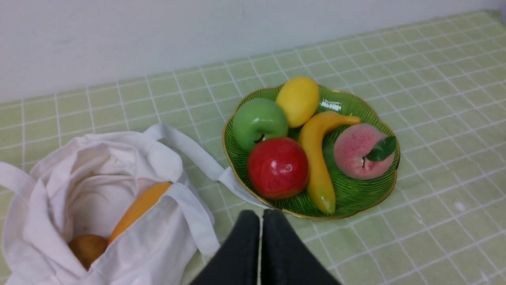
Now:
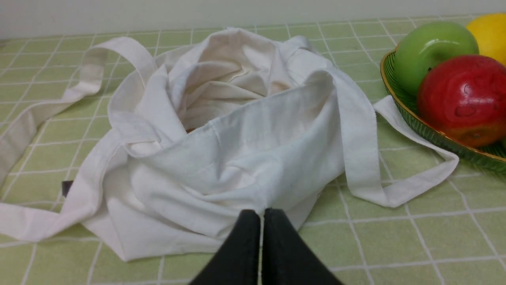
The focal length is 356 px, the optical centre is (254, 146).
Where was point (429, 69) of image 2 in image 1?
[254, 141]
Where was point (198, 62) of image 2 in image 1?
[71, 174]
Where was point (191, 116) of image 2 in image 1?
[74, 211]
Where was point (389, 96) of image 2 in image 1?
[229, 168]
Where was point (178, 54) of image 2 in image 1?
[50, 162]
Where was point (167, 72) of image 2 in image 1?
[45, 185]
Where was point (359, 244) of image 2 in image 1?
out of view
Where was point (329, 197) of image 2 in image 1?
[195, 259]
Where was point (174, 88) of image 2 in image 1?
[55, 210]
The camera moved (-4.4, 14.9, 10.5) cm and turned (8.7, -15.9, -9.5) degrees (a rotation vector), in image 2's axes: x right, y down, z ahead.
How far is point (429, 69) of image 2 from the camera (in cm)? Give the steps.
Same point in image 1: (254, 141)
Lens distortion: small
With the camera's turn undone = (254, 141) rotated by (-8.7, 15.9, 9.5) degrees = (352, 205)
Parallax in y = 205 - 69 = 136 px
Pixels from centre = 205 - 146 = 59 px
Depth = (focal length * move down - pixels from centre * move ahead) / parallax = (356 * 14.9 - 59 * 10.5) / 136 = (5304.4 - 619.5) / 136 = 4684.9 / 136 = 34.4 cm
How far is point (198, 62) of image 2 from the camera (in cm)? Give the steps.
Same point in image 1: (71, 174)
Lens distortion: small
With the camera's turn undone = (71, 174) rotated by (-8.7, 15.9, 9.5) degrees = (174, 203)
Parallax in y = 203 - 62 = 141 px
Pixels from centre = 203 - 146 = 57 px
Depth = (focal length * move down - pixels from centre * move ahead) / parallax = (356 * 14.9 - 57 * 10.5) / 141 = (5304.4 - 598.5) / 141 = 4705.9 / 141 = 33.4 cm
